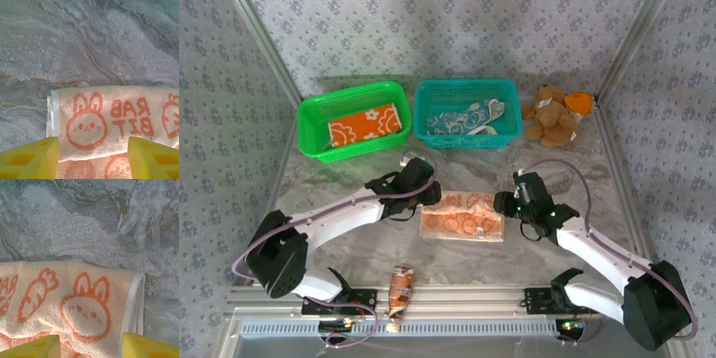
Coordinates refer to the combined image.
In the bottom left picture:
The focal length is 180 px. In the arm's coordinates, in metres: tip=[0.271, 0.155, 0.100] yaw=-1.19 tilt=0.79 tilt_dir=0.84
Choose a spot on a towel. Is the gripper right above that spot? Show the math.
Towel: at (48, 298)
Spot straight below the gripper: (122, 332)
Gap right in the picture: about -0.065 m
Gap up in the picture: about 0.032 m
Picture right, in the arm's axes = (cos(yaw), sin(yaw)) = (cos(-1.19), sin(-1.19)) = (0.372, -0.928)
Picture up, in the arm's axes = (-sin(yaw), cos(yaw)) = (0.928, 0.372)
Move = gap right * picture right + gap up * picture up = -0.065 * (0.372, -0.928) + 0.032 * (0.928, 0.372) = (0.006, 0.072) m
Goal = tip + move = (0.271, 0.155) + (0.006, 0.072) = (0.277, 0.227) m
Length of the move = sqrt(0.006^2 + 0.072^2) = 0.072 m
Lined up (within 0.02 m)? 0.072 >= 0.02, so no
